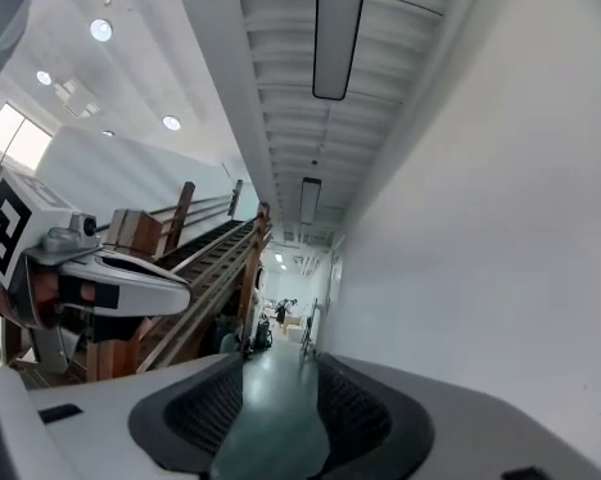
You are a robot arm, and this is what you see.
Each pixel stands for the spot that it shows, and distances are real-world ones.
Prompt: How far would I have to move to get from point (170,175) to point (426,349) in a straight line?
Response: I'd say 363.6 centimeters.

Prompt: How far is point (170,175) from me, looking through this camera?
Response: Around 269.3 centimeters.

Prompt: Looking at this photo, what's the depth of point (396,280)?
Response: 114.2 centimeters or so.

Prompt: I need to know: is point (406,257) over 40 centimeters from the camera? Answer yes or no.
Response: Yes

